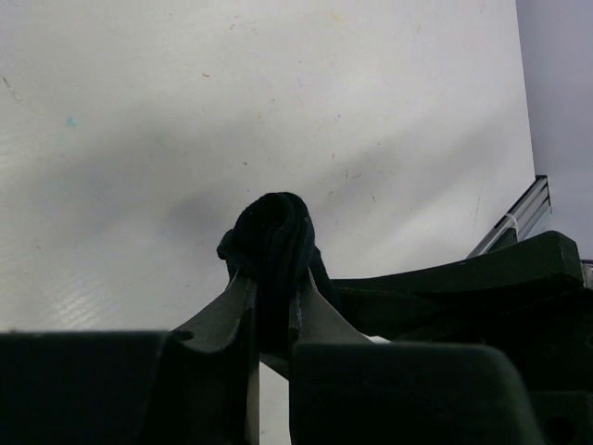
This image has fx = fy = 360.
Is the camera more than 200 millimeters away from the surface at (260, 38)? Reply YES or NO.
YES

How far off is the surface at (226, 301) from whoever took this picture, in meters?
0.097 meters

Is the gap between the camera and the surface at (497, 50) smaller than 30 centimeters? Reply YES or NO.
NO

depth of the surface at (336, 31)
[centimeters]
36.2 centimeters

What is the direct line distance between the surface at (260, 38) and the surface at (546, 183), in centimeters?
70.2 centimeters

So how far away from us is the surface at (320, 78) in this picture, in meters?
0.353 meters

